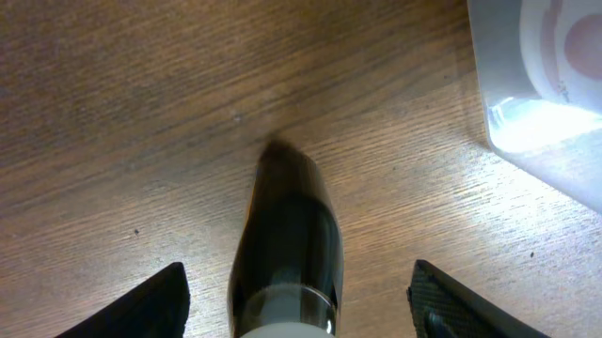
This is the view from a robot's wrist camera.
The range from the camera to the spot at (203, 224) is 15.9 centimetres.
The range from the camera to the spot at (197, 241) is 16.2 centimetres.
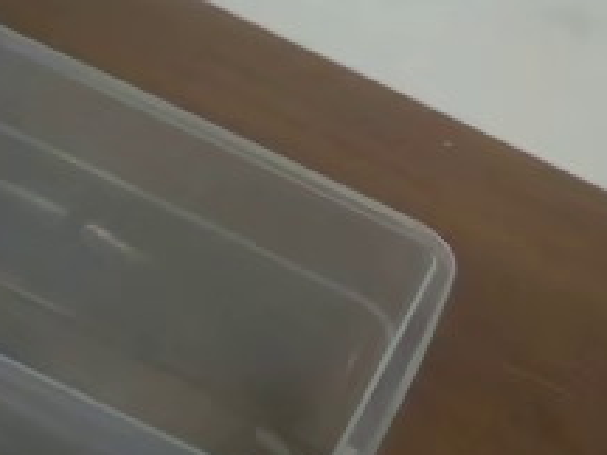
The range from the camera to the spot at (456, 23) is 60.8 centimetres.
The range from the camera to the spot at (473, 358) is 41.6 centimetres.
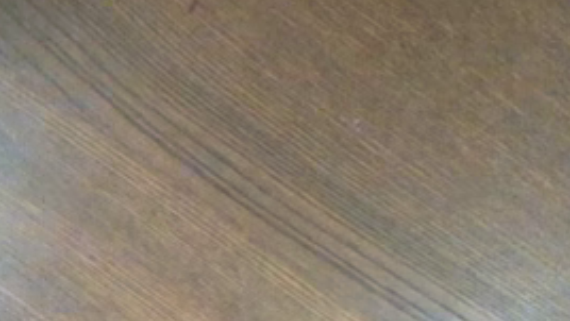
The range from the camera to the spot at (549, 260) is 30.9 centimetres.
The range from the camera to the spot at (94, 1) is 30.7 centimetres.
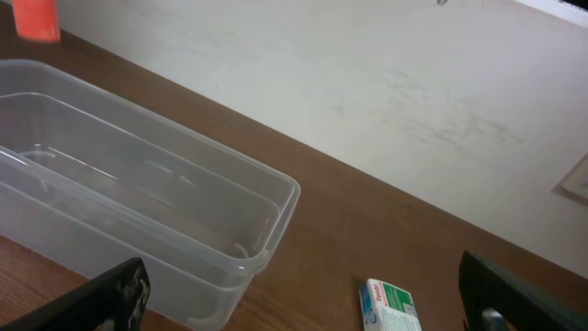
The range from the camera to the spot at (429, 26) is 51.0 centimetres.
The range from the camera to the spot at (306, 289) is 31.6 centimetres.
